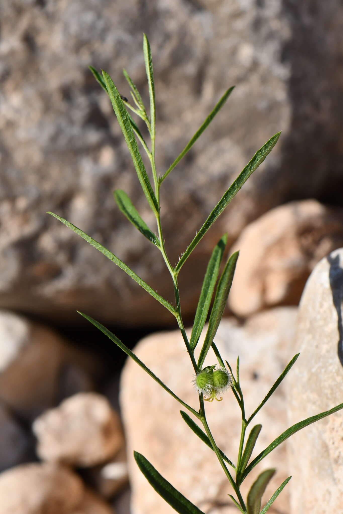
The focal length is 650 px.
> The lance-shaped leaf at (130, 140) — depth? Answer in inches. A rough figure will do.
5 inches
